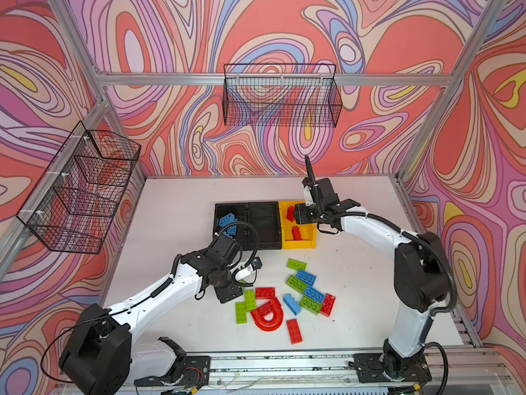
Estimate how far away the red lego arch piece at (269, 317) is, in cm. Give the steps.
Endpoints: (256, 325), (282, 309)
Real span ≈ 9.3 cm
Span in pixels = √((282 - 256)² + (325 - 309)²) = 31 px
Focal length ≈ 270 px
Depth = focal length × real span / span in pixels = 270 × 9.3 / 31 = 81.0 cm
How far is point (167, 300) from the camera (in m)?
0.51
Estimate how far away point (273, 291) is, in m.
0.89
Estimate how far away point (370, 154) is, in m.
1.21
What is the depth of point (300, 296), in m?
0.87
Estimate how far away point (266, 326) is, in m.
0.81
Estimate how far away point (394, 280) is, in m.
0.55
